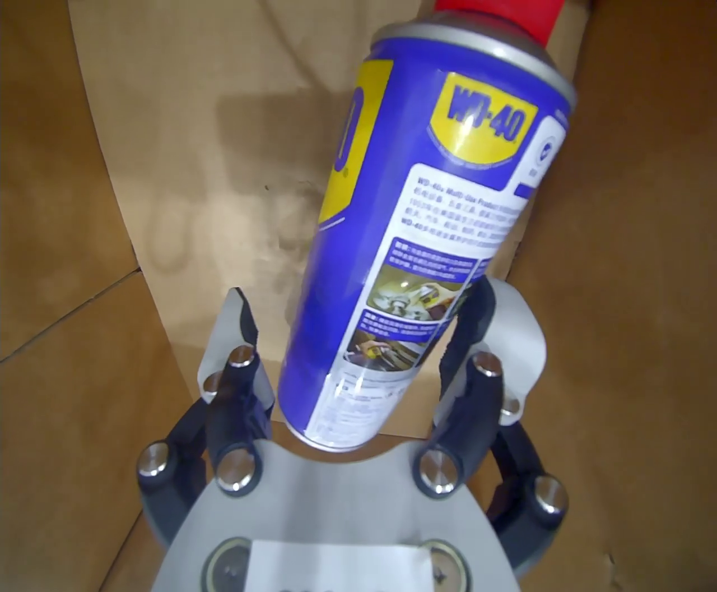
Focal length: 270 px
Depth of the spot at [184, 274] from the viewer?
16.3 cm.
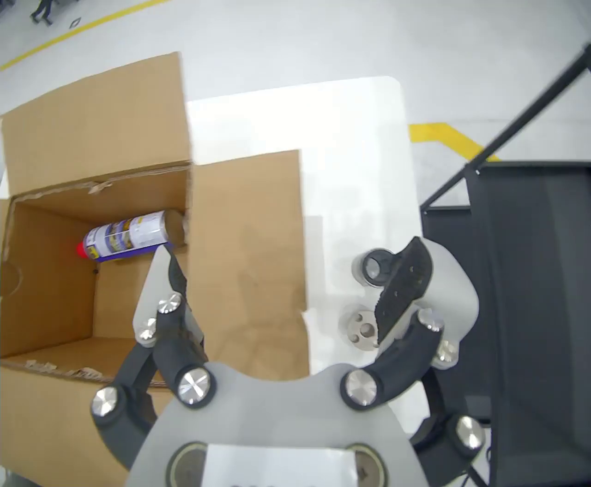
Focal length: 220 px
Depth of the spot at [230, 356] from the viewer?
19.6 cm.
